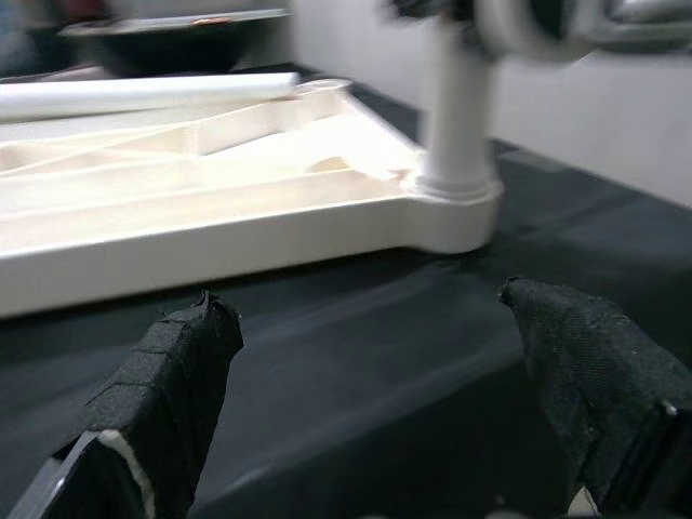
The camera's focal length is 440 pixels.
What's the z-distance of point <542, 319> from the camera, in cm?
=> 9.1 centimeters.
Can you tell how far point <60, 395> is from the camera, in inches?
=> 7.8 inches.
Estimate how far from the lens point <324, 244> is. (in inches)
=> 10.8 inches.
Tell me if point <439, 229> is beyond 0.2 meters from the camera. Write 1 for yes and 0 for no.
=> 1
